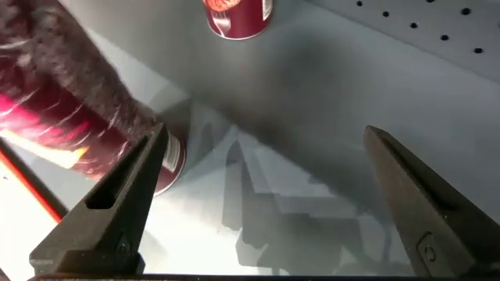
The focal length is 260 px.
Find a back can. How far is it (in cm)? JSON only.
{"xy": [238, 16], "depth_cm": 23.8}
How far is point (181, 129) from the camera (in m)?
0.24
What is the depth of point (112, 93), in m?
0.14
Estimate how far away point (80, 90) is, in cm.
11.7
